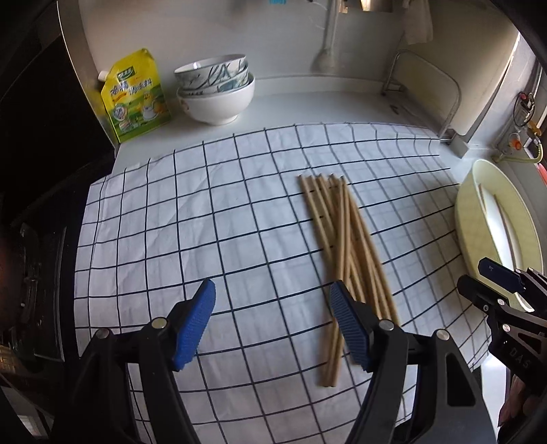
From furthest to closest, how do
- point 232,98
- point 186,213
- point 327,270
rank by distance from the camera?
point 232,98 → point 186,213 → point 327,270

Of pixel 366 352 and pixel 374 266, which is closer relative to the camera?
pixel 366 352

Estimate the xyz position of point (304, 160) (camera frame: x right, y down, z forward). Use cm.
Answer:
(4.5, -9.9, 28.8)

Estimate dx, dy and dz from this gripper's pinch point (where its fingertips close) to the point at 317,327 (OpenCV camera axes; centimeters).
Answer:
(4.4, 6.3, 5.8)

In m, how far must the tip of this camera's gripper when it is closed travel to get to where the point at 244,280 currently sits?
0.09

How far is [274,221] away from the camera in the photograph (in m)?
0.24

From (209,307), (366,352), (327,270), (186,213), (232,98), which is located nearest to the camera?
(366,352)

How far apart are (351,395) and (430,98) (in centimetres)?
55.9

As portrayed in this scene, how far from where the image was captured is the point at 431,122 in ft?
1.12

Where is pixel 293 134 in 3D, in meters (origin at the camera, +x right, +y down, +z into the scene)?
(0.031, -0.144, 0.295)

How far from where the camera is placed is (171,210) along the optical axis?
249mm

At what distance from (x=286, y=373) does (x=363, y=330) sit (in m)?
0.14

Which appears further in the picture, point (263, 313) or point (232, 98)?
point (232, 98)

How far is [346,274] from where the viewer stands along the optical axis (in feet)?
0.66

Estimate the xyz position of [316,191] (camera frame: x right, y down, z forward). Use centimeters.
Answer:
(5.5, -4.8, 25.8)

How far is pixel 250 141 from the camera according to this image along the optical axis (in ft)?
0.95

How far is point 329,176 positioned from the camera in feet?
0.91

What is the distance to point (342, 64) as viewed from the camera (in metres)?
0.36

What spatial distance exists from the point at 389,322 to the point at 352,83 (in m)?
0.54

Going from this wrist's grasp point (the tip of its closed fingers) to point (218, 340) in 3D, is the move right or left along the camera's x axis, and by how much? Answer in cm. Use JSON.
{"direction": "left", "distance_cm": 5.3}

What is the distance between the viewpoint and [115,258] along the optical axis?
214mm

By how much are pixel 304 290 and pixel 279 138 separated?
0.22 meters

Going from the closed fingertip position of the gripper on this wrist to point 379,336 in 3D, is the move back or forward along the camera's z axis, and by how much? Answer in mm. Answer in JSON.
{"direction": "back", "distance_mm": 63}

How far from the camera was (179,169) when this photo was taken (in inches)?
10.73

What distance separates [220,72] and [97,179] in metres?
0.29

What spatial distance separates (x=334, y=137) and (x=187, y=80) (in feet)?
0.79

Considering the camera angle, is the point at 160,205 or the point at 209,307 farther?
the point at 160,205
